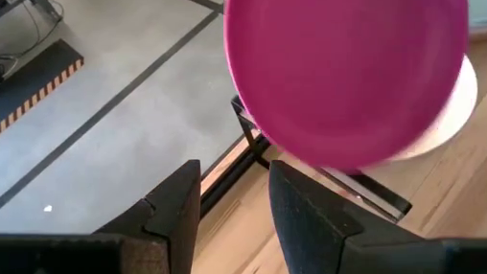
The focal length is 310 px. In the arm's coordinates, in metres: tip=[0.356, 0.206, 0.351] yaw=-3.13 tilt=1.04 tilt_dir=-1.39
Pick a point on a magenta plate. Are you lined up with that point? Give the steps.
Magenta plate: pixel (347, 51)
Where the gripper would land if lowered straight down: below the image
Offset right in the image ≈ 0.076 m
Offset up in the image ≈ 0.134 m
Image right, in the arm's axes = (cos(yaw), sin(yaw)) = (cos(-3.13), sin(-3.13)) = (-1.000, -0.012)
Image up, in the arm's axes = (-sin(yaw), cos(yaw)) = (0.012, -1.000)
Move = offset right · image right + offset up · image up = 0.076 · (-1.000, -0.012) + 0.134 · (0.012, -1.000) = (-0.074, -0.135) m
Goal = tip + move = (0.356, 0.206) + (-0.074, -0.135) = (0.282, 0.071) m
Distance to move = √((-0.074)² + (-0.135)²) = 0.154 m
Lined up (within 0.02 m)? 0.154 ≥ 0.02, so no
